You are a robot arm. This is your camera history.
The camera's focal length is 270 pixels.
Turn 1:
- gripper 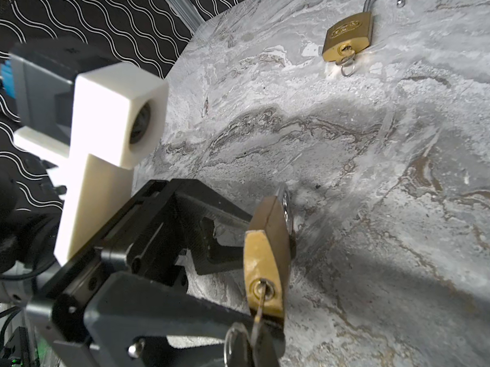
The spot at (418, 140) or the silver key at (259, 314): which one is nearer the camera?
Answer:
the silver key at (259, 314)
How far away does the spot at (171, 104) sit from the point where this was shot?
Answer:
approximately 0.561 metres
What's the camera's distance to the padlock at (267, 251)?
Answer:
approximately 0.115 metres
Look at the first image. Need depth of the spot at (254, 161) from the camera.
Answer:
approximately 0.298 metres
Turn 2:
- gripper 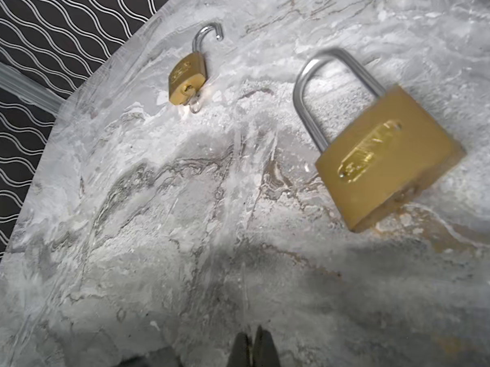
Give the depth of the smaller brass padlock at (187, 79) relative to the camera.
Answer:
approximately 0.286 metres
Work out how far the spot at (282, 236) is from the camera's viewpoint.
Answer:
approximately 0.167 metres
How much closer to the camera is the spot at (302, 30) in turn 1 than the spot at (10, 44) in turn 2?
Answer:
0.242 metres
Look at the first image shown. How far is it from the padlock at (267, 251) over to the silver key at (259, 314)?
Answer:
approximately 0.024 metres
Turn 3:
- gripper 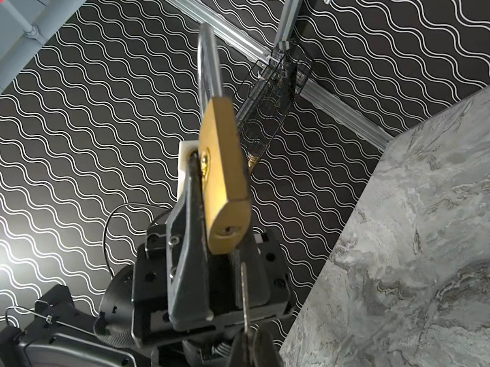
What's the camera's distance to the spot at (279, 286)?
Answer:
approximately 0.165 metres
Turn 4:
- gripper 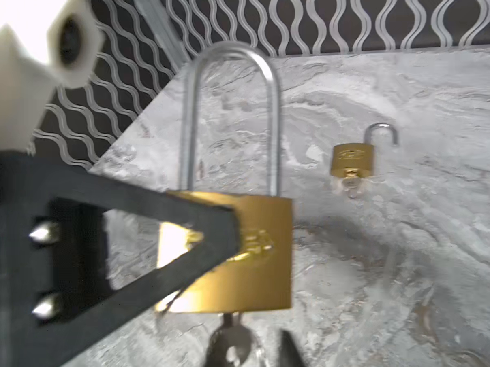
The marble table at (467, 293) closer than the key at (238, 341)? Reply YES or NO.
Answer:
NO
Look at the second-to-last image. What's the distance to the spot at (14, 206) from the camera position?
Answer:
approximately 0.695 metres
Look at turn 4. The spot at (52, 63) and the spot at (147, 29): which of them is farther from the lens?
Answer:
the spot at (147, 29)
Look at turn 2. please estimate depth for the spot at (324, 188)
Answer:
approximately 0.161 metres
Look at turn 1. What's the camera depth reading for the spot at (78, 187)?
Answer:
approximately 0.118 metres
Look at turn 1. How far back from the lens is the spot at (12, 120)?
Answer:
approximately 0.574 metres
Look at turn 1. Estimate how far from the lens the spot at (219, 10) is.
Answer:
approximately 0.728 metres
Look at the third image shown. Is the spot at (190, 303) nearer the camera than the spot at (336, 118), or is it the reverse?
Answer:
the spot at (190, 303)
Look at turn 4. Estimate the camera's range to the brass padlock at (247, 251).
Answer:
approximately 0.111 metres
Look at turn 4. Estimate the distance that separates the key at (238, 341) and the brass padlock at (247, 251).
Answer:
approximately 0.034 metres
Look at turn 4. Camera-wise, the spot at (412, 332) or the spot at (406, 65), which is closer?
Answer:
the spot at (412, 332)
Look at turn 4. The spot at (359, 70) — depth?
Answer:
approximately 0.447 metres
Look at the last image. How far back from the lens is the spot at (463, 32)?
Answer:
approximately 0.410 metres
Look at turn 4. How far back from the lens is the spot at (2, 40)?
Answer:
approximately 0.101 metres
